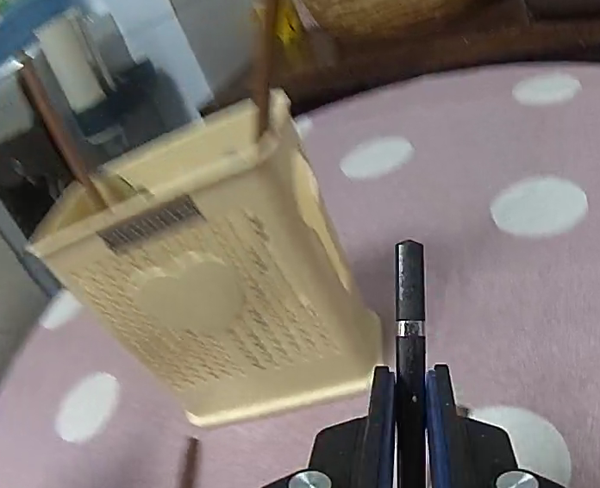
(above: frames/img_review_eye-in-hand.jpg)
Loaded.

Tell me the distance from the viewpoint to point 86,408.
393 millimetres
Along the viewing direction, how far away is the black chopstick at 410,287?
135 millimetres
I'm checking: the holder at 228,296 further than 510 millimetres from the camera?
No
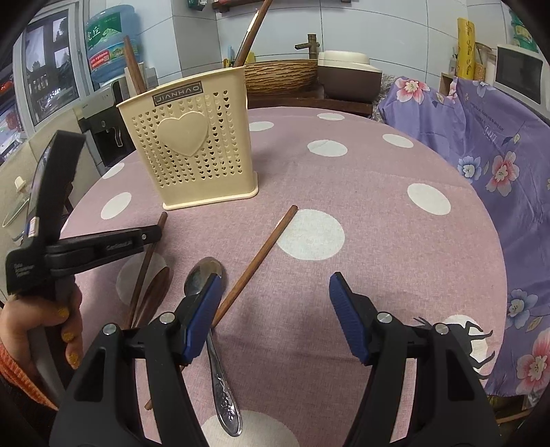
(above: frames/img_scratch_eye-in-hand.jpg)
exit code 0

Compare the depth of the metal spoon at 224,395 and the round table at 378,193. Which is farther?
The round table
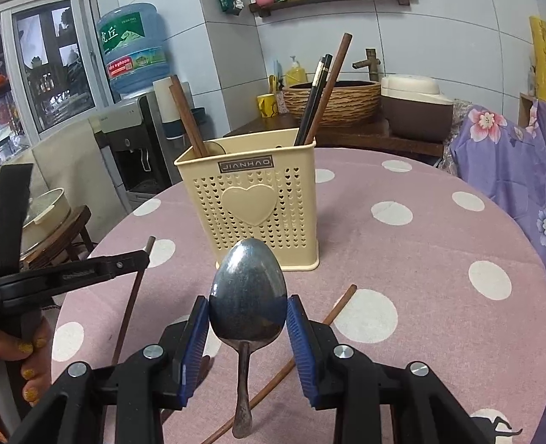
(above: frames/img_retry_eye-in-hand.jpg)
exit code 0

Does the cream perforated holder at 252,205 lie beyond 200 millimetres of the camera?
Yes
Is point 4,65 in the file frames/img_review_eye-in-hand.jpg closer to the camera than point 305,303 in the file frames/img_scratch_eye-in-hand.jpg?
No
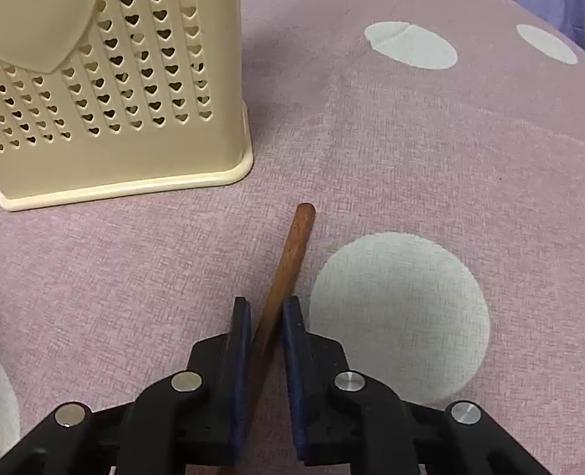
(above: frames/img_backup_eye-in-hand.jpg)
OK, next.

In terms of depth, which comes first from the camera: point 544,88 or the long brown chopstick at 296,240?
The long brown chopstick at 296,240
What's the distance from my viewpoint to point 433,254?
147 millimetres
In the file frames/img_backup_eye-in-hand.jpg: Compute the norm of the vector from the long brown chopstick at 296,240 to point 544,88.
234 millimetres
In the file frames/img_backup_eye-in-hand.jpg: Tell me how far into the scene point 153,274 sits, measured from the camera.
138 millimetres
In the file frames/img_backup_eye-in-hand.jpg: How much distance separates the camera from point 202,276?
139 millimetres
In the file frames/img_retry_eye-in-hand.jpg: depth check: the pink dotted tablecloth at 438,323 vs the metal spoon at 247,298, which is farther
The pink dotted tablecloth
